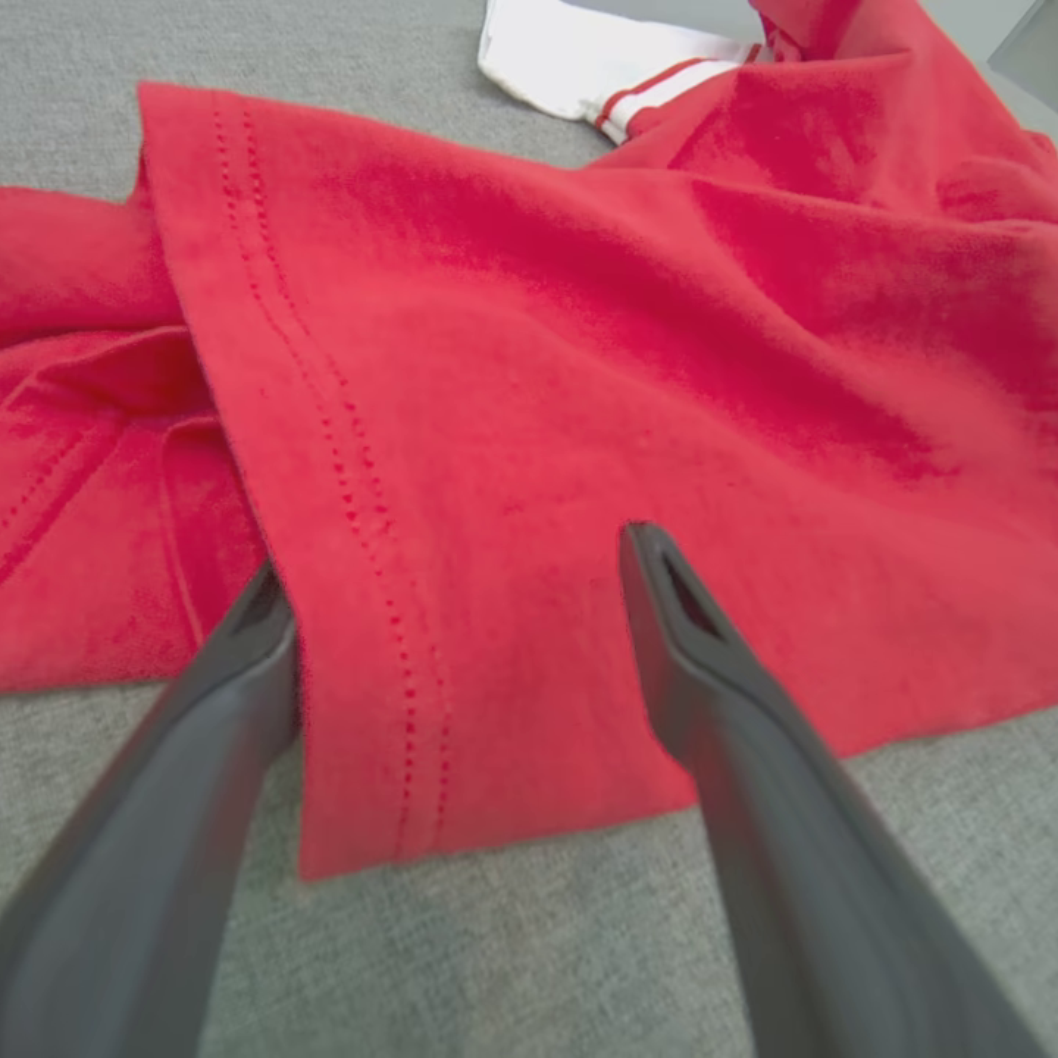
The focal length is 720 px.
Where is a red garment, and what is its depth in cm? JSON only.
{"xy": [758, 335], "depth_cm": 14.2}
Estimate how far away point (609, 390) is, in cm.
12.9
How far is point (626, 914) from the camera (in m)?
0.11
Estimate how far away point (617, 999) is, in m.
0.10
